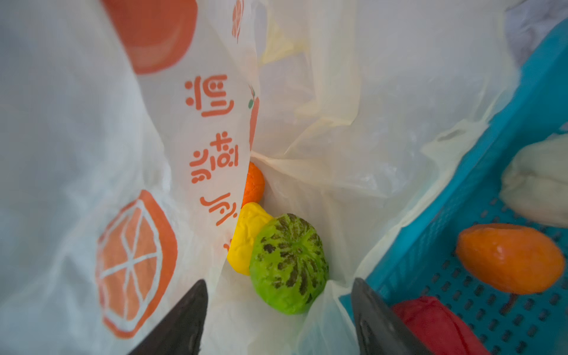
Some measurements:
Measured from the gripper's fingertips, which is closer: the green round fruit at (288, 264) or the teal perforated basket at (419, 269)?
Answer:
the green round fruit
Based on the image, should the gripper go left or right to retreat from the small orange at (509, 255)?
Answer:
left
